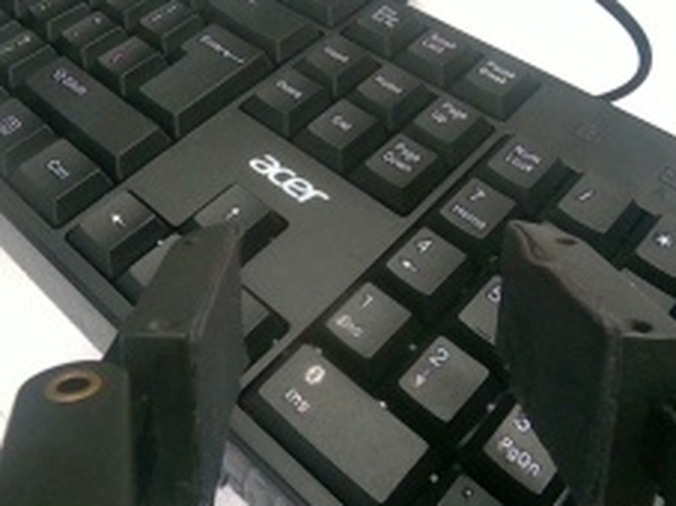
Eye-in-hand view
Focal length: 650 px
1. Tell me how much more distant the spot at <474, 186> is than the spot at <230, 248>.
~5.9 cm
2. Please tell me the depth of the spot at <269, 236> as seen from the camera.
~15.0 cm
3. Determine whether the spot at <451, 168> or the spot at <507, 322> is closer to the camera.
the spot at <507, 322>
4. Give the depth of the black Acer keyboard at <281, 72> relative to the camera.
~17.8 cm
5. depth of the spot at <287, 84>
~17.2 cm
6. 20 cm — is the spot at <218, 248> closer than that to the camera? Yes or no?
yes
